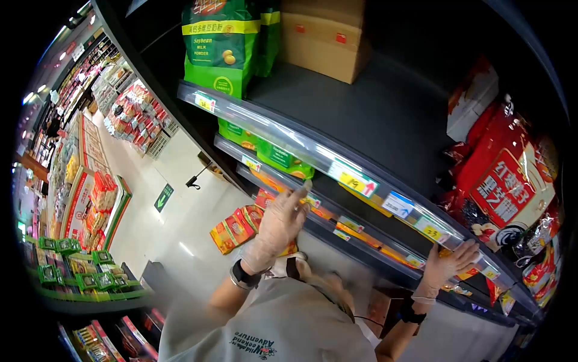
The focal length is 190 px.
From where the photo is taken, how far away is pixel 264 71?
1.194ft

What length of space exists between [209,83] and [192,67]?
0.080 metres

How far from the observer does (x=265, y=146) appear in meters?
0.548

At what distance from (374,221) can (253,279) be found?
392 millimetres

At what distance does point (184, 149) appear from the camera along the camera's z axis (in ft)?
6.333

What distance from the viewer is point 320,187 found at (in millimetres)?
585

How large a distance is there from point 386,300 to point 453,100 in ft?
3.746

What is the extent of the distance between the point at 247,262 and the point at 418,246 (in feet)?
1.706

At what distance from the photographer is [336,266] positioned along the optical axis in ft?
4.109

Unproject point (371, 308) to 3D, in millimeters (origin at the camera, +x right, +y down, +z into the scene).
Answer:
(576, 946, 1069)

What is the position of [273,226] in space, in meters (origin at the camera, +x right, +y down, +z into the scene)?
(-0.036, 0.077, 0.318)

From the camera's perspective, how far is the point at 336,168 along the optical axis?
0.316m

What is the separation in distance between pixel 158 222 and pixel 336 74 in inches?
75.66

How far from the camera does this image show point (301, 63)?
364 mm

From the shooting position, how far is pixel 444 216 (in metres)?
0.254

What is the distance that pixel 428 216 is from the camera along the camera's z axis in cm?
26.6

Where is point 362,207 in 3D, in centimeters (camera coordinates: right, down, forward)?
(20.8, 7.6, 54.1)
